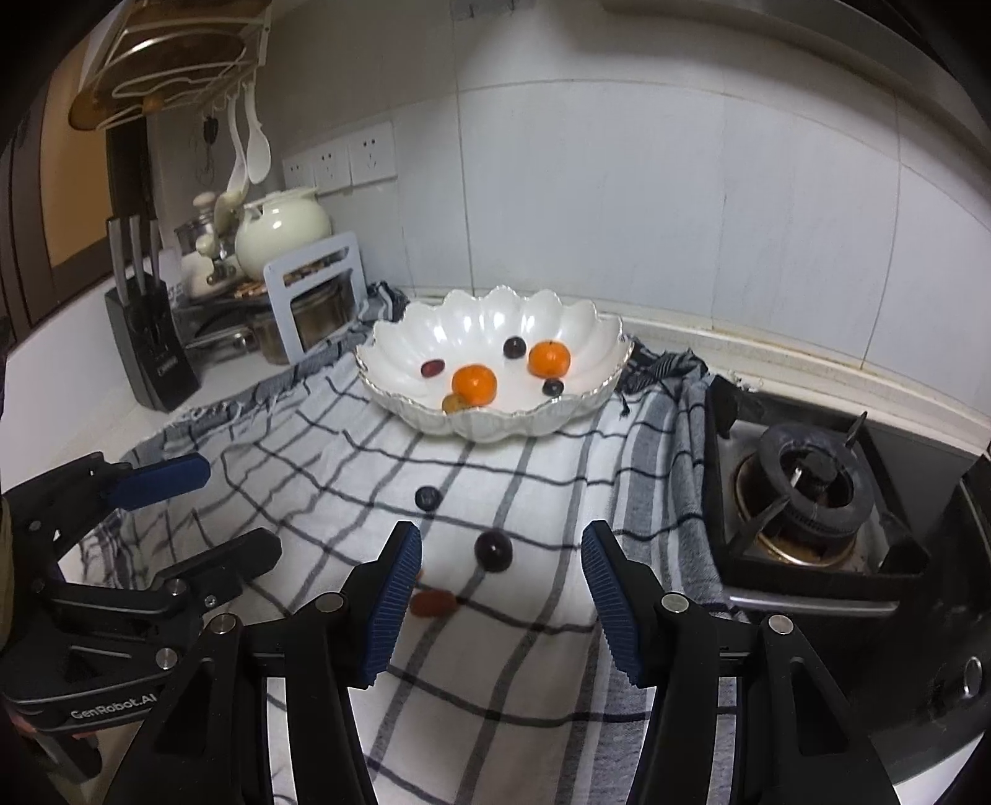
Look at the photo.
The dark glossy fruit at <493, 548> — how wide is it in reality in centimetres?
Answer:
2.5
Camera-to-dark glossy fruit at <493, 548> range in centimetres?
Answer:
23.8
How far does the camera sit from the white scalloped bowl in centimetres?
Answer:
48.3
